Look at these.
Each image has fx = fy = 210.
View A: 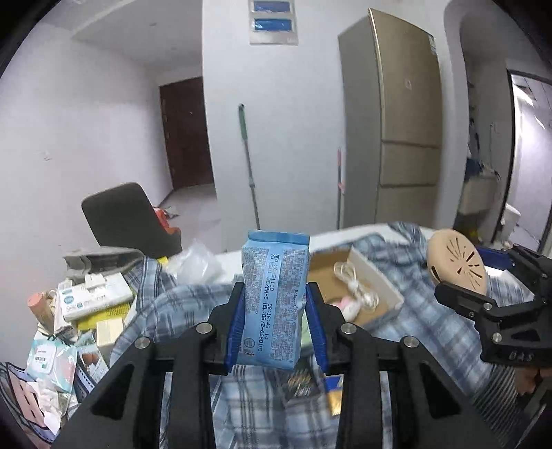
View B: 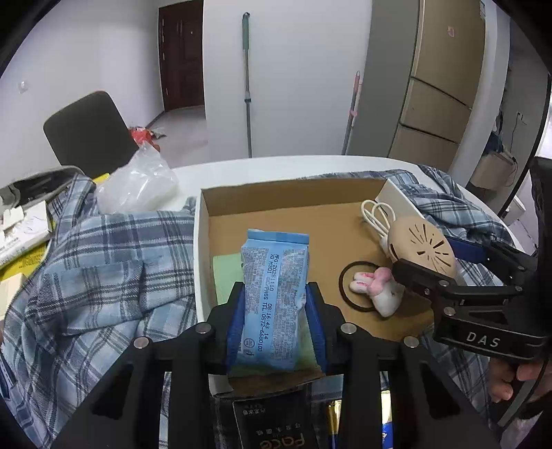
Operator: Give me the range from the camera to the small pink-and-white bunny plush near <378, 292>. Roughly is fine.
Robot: 0.16 m
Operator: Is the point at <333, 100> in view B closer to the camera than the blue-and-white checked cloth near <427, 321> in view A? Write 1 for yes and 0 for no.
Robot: 0
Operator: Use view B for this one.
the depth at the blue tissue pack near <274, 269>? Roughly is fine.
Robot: 0.11 m
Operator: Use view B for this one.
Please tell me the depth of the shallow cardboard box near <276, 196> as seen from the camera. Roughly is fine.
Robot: 0.23 m
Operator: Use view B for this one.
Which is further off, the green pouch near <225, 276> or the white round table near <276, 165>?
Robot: the white round table
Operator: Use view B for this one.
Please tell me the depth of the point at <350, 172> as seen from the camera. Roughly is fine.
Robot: 0.34 m
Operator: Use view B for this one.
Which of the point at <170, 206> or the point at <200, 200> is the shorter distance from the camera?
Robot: the point at <200, 200>
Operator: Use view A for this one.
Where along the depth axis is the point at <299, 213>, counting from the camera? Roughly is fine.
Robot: 1.57 m
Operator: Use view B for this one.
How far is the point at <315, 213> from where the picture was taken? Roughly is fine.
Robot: 0.25 m
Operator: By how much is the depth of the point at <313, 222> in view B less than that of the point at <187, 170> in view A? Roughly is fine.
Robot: 3.44 m
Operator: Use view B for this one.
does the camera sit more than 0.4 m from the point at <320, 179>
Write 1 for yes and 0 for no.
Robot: 0
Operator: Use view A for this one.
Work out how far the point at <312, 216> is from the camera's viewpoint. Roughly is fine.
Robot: 1.60 m
